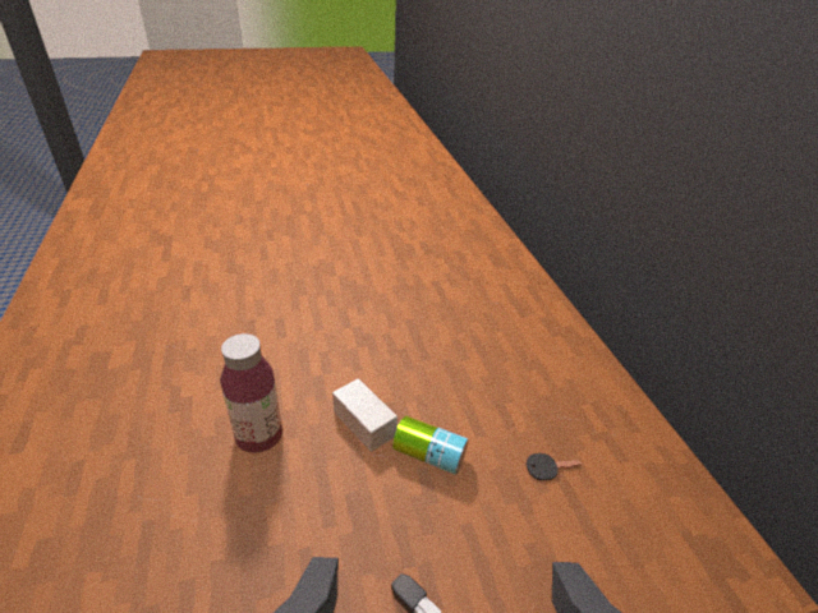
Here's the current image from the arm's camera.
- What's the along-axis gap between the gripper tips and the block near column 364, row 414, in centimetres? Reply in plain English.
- Depth-wise, along the approach, the block near column 364, row 414 lies in front of the fingers by 34.2 centimetres.
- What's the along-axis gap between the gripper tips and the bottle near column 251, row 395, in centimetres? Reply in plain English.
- Depth-wise, along the approach, the bottle near column 251, row 395 lies in front of the fingers by 29.4 centimetres.
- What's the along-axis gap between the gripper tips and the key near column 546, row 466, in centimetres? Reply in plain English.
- Depth-wise, along the approach, the key near column 546, row 466 lies in front of the fingers by 33.4 centimetres.
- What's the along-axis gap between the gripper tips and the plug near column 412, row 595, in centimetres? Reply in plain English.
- Depth-wise, along the approach, the plug near column 412, row 595 lies in front of the fingers by 22.9 centimetres.
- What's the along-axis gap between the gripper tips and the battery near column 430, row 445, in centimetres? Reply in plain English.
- Depth-wise, along the approach, the battery near column 430, row 445 lies in front of the fingers by 31.7 centimetres.
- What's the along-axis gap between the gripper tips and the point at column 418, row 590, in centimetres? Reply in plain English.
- Depth-wise, along the approach, the point at column 418, row 590 lies in front of the fingers by 23.2 centimetres.
